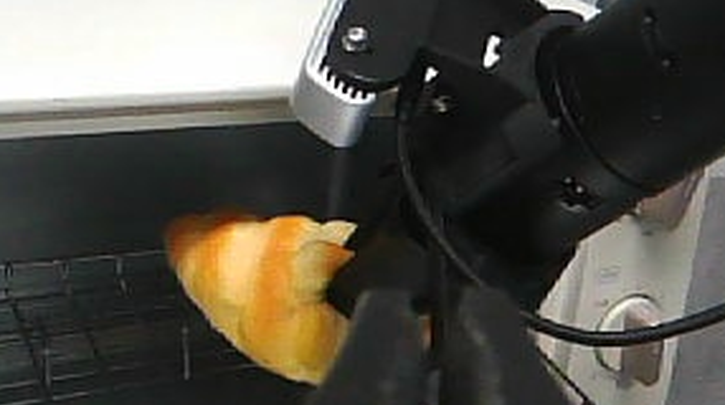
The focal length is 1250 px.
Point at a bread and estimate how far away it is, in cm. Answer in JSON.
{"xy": [254, 277], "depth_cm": 47.5}
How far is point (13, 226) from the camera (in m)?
0.56
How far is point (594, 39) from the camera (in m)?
0.37
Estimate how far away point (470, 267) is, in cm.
38.5
